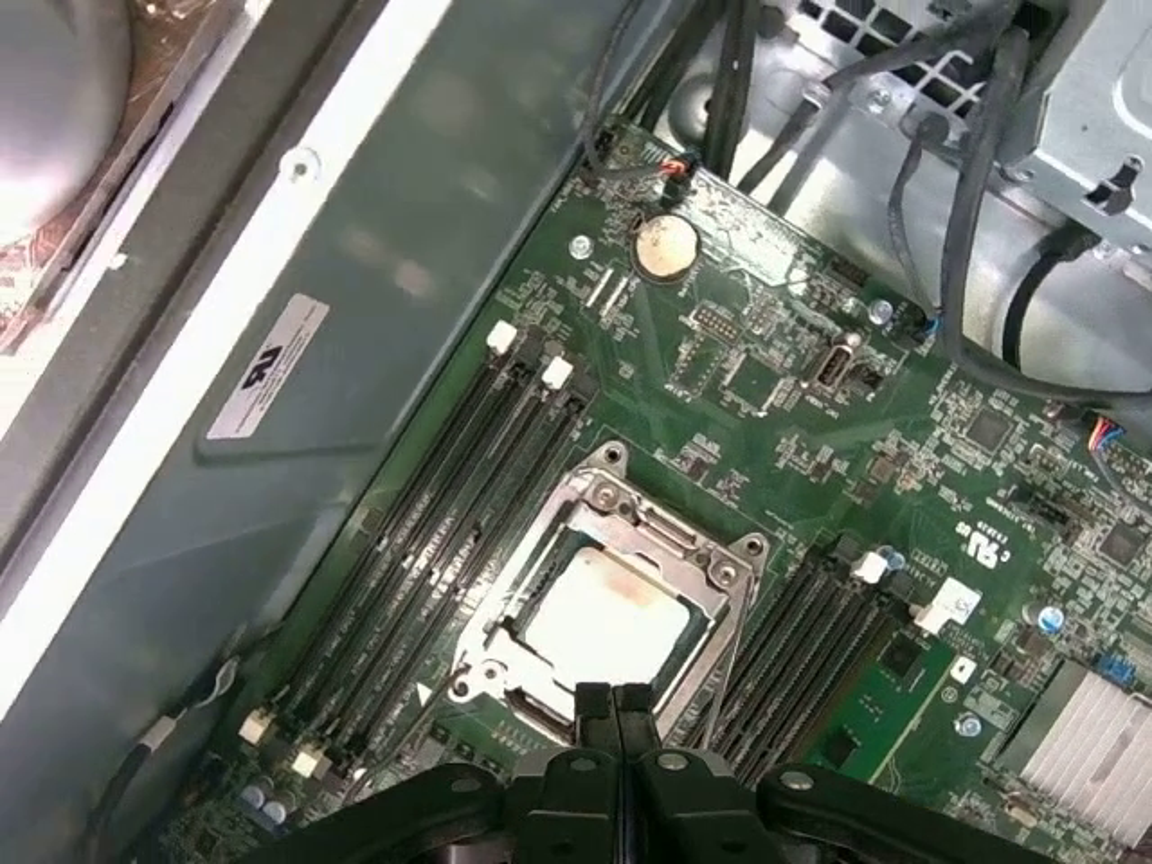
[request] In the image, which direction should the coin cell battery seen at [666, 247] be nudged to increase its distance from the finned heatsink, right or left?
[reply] left
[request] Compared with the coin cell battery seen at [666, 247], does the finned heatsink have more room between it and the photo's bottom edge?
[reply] no
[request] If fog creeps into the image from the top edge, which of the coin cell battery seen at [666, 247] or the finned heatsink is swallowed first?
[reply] the coin cell battery
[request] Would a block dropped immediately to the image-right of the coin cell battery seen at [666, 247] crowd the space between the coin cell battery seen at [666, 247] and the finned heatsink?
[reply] yes
